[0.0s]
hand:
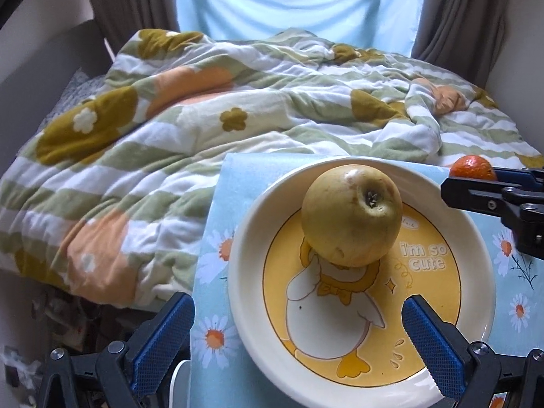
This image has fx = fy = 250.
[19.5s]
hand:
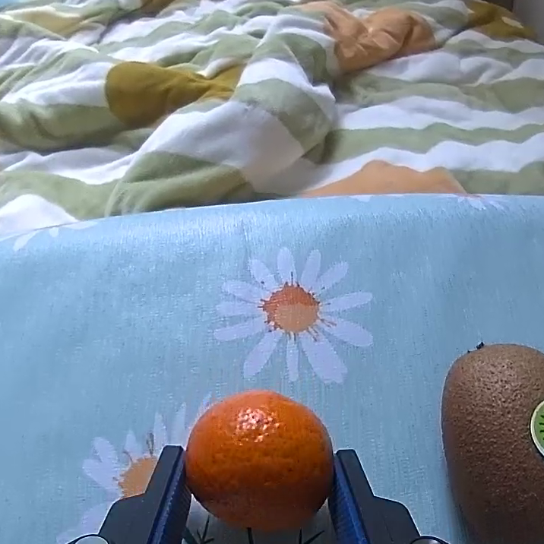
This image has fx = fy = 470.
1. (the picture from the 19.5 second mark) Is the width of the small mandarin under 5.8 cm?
yes
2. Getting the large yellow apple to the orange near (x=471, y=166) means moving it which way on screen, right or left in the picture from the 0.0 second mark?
right
